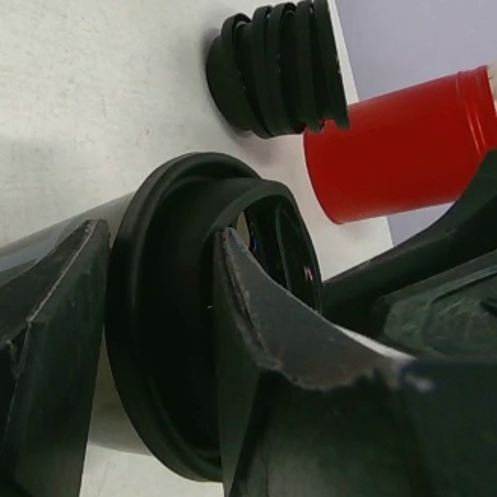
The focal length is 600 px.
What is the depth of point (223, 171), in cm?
18.2
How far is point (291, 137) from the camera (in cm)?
50.7
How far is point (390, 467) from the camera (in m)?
0.030
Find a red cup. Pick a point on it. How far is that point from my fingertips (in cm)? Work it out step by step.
Where the fingertips would meet: at (155, 239), depth ≈ 14.9 cm
Red cup: at (412, 149), depth ≈ 47.8 cm
Ahead = object depth − fingertip depth = 47.8 − 14.9 = 32.9 cm
Right of the fingertips ≈ 19.6 cm
Down from the fingertips ≈ -3.4 cm
Total distance = √(ahead² + right² + down²) = √(32.9² + 19.6² + (-3.4)²) = 38.4 cm
